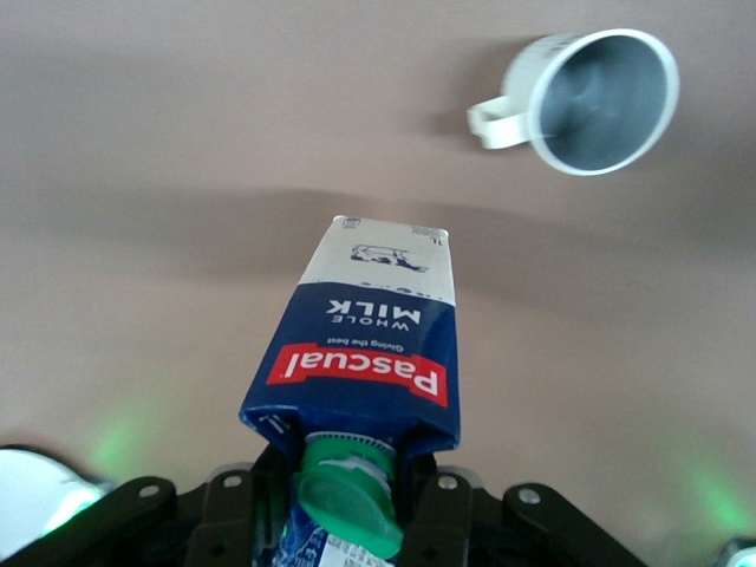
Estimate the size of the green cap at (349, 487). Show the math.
Real span ≈ 2.9 cm
Endpoints: (301, 463), (392, 509)
Span in the image = √((392 - 301)² + (509 - 463)²) = 102 px
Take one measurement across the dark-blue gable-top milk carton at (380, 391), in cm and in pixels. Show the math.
Real span ≈ 6.3 cm
Endpoints: (248, 391), (457, 391)
Span in the image = 457 - 248 = 209 px
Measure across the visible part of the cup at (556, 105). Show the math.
Real span ≈ 14.4 cm
Endpoints: (467, 114), (677, 95)
Span in the image = √((677 - 467)² + (114 - 95)²) = 211 px
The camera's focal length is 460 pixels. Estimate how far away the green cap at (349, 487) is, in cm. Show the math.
Depth = focal length × real span / span in the image = 460 × 2.9 / 102 = 13.1 cm
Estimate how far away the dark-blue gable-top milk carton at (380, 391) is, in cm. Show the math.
Depth = focal length × real span / span in the image = 460 × 6.3 / 209 = 13.9 cm
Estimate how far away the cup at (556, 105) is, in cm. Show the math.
Depth = focal length × real span / span in the image = 460 × 14.4 / 211 = 31.4 cm
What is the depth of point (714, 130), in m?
0.363
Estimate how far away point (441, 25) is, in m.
0.332
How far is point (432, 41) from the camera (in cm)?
33.7
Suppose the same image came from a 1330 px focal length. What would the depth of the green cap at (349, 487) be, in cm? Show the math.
Depth = focal length × real span / span in the image = 1330 × 2.9 / 102 = 37.8 cm
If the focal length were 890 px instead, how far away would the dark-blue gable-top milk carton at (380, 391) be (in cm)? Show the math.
Depth = focal length × real span / span in the image = 890 × 6.3 / 209 = 26.8 cm
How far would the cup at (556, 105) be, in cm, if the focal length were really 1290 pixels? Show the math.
Depth = focal length × real span / span in the image = 1290 × 14.4 / 211 = 88.0 cm
